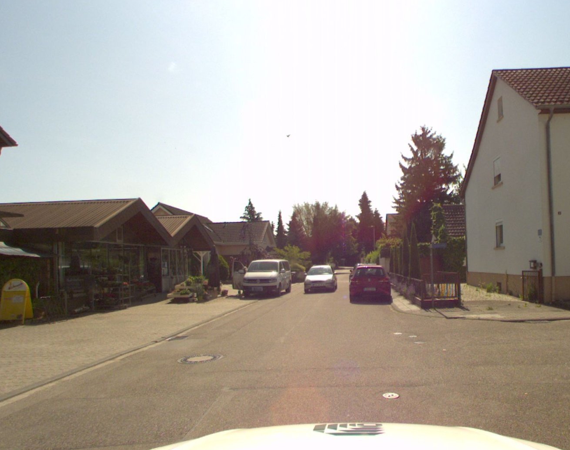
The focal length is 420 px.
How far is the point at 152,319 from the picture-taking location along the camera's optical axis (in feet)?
46.6

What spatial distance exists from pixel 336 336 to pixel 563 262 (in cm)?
920

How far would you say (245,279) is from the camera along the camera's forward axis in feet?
72.3

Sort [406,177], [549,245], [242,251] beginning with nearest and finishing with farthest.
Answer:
[549,245] → [242,251] → [406,177]

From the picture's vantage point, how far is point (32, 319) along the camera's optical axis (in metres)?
15.3

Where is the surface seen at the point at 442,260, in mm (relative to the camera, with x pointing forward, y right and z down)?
(27336, 10757, 2342)

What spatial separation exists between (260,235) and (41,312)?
31292mm

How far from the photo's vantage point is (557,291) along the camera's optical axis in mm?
12813

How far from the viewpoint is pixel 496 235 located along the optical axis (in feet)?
57.9

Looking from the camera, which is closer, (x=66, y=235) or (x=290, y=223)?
(x=66, y=235)

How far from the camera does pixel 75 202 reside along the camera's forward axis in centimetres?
2065

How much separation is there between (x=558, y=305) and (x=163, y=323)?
40.3 ft

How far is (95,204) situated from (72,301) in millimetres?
4466

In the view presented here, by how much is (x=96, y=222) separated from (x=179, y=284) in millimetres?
9581

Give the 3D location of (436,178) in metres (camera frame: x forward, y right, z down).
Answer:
(52.52, 19.61, -5.81)

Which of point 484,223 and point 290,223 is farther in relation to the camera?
point 290,223

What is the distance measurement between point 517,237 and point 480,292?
131 inches

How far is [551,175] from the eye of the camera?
13.1 metres

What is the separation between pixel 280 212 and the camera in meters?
62.0

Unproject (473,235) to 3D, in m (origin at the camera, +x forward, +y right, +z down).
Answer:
(21.18, 10.02, 0.56)

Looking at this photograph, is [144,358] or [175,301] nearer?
[144,358]

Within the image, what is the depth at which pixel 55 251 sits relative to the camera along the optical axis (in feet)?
56.3

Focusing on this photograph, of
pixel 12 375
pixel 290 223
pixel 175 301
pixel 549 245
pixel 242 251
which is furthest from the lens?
pixel 290 223
